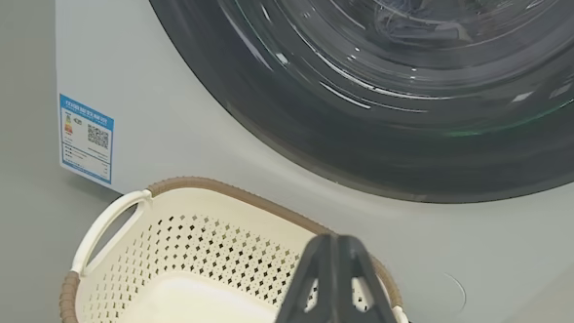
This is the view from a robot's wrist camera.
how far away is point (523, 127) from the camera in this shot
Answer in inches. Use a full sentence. The camera sees point (523, 127) at a depth of 15.0 in.
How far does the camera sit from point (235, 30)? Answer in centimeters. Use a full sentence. Point (235, 30) appears at a camera distance of 43.4 cm.
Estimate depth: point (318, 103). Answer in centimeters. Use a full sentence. The depth of point (318, 103) is 44.9 cm.
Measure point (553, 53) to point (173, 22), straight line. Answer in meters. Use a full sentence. Between point (553, 53) and point (173, 22), the distance is 0.322 m.
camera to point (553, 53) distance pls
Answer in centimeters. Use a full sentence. The depth of point (553, 53) is 36.3 cm.
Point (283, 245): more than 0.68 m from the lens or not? Nope.
